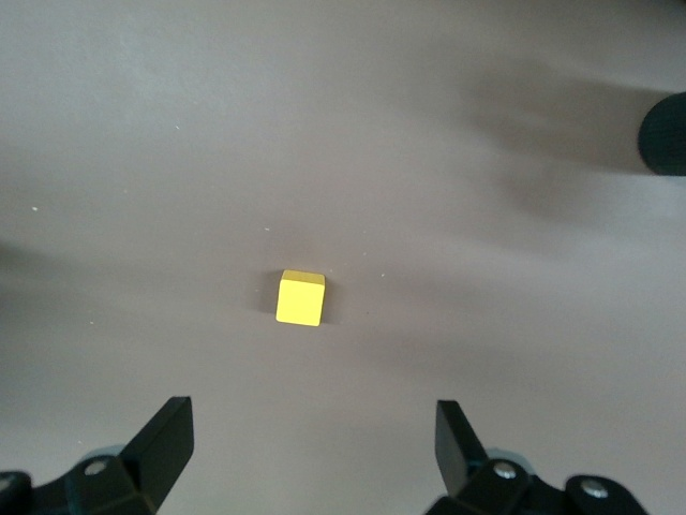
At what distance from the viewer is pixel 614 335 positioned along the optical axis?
21.65 inches

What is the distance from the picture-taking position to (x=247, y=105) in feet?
1.508

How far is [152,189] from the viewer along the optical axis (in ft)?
1.556

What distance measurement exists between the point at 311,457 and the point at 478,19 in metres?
0.581

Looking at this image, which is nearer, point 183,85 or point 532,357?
point 183,85

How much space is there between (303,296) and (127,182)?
24.1 cm

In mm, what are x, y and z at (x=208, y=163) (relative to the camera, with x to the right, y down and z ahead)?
(-156, -109, 471)

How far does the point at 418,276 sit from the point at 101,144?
0.397m

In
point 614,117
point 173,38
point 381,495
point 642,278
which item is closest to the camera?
point 173,38

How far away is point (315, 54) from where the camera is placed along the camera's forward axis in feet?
1.481

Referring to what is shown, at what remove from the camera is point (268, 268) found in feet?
1.651

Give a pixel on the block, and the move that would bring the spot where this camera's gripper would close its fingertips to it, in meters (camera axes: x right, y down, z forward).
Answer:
(300, 297), offset (-0.039, -0.017, 0.300)

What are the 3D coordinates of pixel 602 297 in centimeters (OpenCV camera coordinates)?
(33.5, 5.0, 53.7)

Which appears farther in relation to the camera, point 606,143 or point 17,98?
point 606,143

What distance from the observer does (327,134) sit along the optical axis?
47.1 cm

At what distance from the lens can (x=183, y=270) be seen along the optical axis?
49.8 cm

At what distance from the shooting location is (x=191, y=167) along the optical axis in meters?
0.471

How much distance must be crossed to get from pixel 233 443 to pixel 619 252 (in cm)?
56.2
